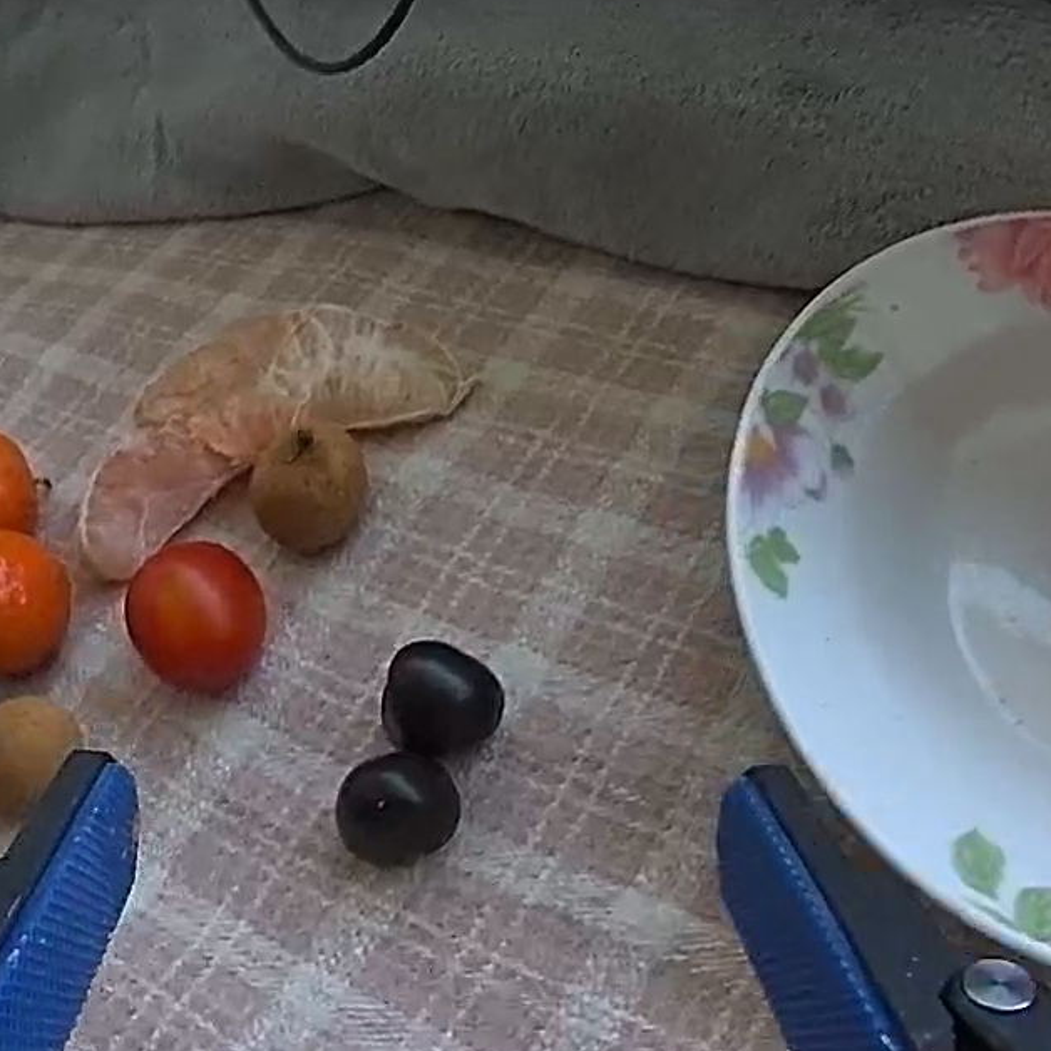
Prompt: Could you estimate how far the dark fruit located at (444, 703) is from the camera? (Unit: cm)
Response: 19.1 cm

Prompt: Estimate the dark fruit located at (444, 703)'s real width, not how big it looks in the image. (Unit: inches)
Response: 0.9 in

